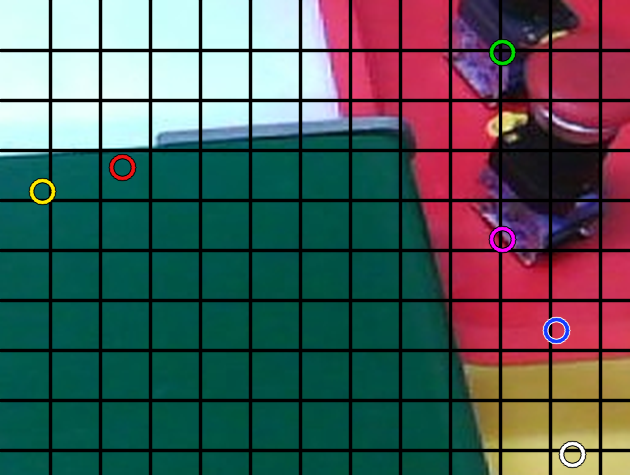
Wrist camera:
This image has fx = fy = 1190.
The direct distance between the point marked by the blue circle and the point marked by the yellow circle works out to 16.3cm.
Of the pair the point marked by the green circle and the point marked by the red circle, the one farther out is the point marked by the green circle.
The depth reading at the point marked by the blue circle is 38.0cm.
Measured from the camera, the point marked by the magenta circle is 43.4cm away.
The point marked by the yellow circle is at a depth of 34.5cm.
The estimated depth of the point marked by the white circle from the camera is 38.8cm.
